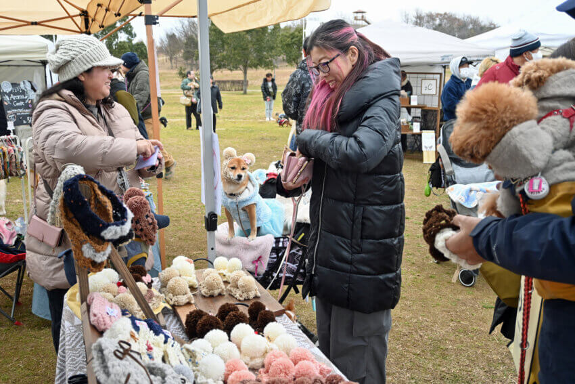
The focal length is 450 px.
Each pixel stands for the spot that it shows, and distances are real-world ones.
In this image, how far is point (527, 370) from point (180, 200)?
6.23 metres

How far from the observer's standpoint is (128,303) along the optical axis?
5.27 feet

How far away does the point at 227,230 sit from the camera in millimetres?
3717

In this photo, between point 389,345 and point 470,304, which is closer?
point 389,345

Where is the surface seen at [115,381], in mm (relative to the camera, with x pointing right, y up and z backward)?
(-379, -417, -984)

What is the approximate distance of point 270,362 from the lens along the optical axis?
4.66 ft

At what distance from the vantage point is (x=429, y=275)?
4285 millimetres

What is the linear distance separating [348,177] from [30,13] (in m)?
4.59

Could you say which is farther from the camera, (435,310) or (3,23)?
(3,23)

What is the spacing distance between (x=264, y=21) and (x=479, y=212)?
141 inches

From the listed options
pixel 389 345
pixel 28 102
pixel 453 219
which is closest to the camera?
pixel 453 219

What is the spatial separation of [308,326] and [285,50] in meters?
38.6

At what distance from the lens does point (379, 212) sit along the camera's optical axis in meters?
1.83

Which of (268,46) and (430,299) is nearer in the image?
(430,299)

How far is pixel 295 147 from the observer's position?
341cm

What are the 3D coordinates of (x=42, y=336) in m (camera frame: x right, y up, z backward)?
(-1.77, -1.05, -3.22)

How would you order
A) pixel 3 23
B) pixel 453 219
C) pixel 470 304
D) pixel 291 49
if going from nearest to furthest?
pixel 453 219, pixel 470 304, pixel 3 23, pixel 291 49

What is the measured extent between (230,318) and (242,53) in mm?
40088

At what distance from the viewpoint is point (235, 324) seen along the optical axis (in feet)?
5.54

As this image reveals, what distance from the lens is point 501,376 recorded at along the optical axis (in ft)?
8.90

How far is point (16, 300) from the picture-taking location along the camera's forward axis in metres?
3.50

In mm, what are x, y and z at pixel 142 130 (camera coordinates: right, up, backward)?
(-1851, 785, -5695)

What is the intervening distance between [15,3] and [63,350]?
413cm
